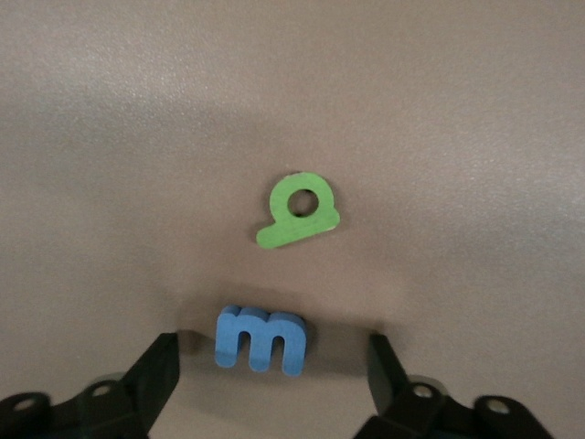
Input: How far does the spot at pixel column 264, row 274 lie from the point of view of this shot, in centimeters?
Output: ~14.4 cm
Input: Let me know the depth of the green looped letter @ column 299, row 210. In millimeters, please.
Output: ~139 mm
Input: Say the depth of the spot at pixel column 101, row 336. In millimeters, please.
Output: ~152 mm
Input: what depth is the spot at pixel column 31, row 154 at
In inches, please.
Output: ~5.5 in
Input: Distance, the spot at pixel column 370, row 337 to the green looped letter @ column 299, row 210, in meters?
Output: ~0.061 m
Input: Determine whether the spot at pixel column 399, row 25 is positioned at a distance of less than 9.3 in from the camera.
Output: yes
